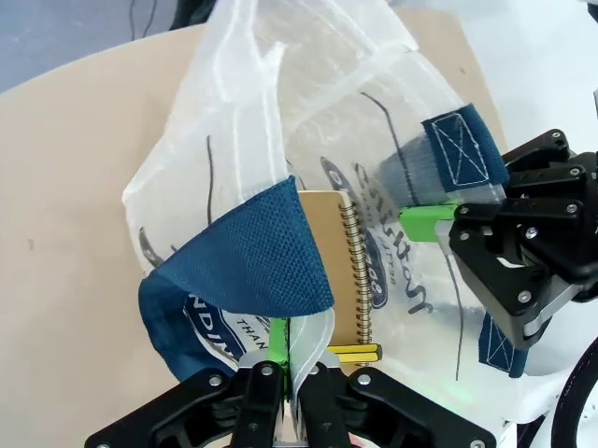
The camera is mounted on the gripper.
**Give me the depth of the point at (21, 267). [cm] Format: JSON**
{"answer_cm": 29}

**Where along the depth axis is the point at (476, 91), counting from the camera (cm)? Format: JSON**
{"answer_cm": 62}

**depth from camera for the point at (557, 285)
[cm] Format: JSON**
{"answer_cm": 9}

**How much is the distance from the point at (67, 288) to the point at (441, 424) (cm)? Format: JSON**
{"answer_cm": 38}

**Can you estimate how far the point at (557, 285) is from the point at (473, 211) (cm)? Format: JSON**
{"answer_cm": 6}

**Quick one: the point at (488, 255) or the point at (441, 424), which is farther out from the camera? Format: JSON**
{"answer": "point at (488, 255)"}

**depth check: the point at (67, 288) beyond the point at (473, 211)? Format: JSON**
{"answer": true}

